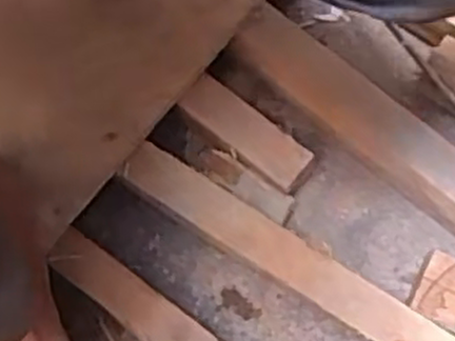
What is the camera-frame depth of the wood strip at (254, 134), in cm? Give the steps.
Opposite edges: (188, 89), (302, 175)
Actual size parallel to the image plane ≈ 12.1 cm
Size in pixels = √((302 - 188)² + (175 - 89)²) = 143 px
Focal length ≈ 790 px
Depth = focal length × actual size / size in pixels = 790 × 12.1 / 143 = 66.8 cm
